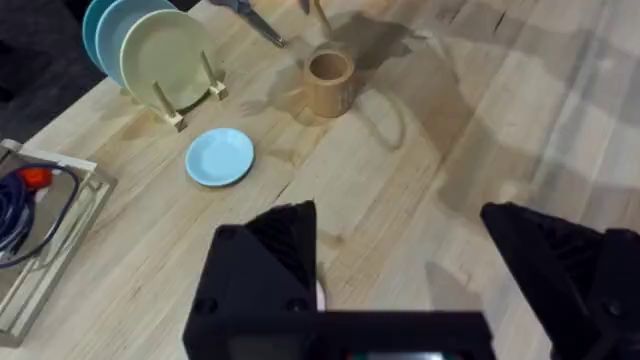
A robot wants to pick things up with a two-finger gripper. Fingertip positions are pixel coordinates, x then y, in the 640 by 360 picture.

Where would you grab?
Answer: [[296, 86], [361, 84]]

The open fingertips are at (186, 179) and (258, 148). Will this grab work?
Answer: Yes

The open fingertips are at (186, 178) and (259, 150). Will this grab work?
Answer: Yes

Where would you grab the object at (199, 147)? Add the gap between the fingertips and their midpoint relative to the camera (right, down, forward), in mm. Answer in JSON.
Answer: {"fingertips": [[185, 176], [256, 143]], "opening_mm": 90, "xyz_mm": [-113, -28, 429]}

